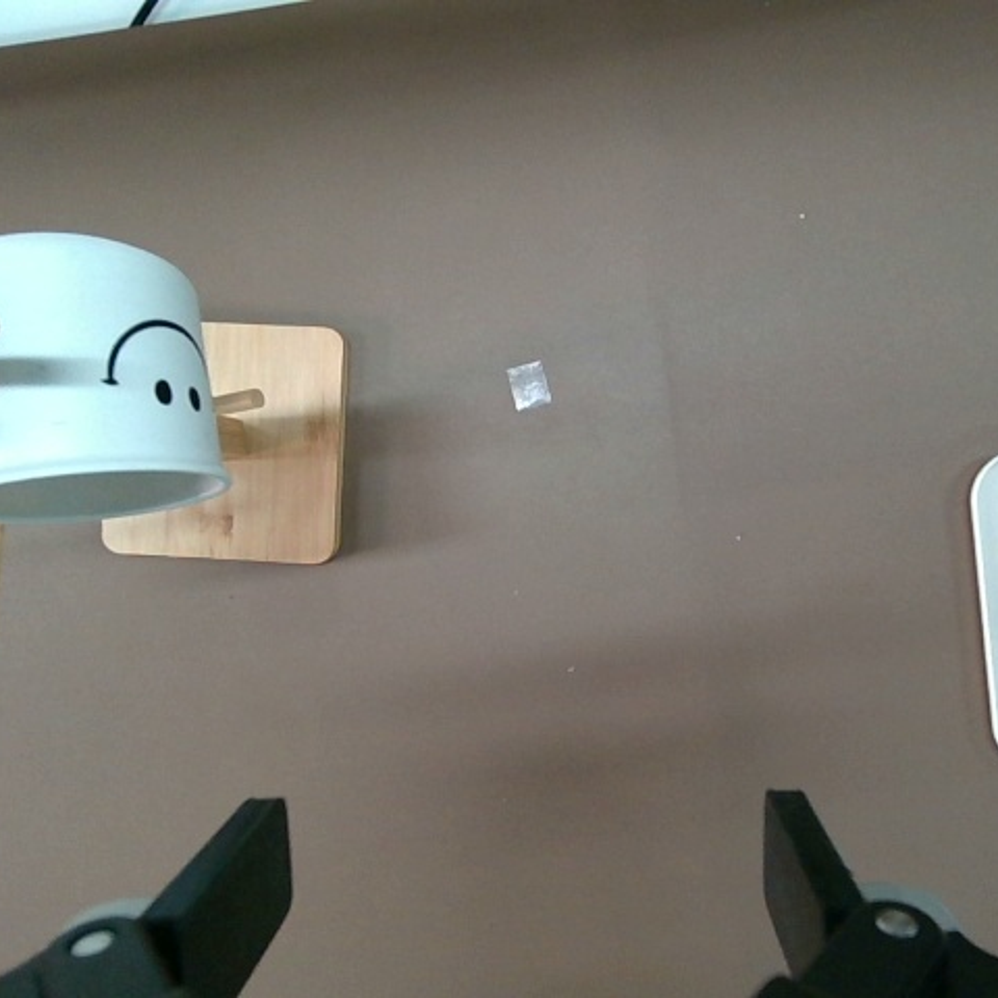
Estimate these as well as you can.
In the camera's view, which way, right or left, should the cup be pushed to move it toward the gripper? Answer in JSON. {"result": "right"}
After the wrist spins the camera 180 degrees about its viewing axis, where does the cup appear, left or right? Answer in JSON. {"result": "right"}
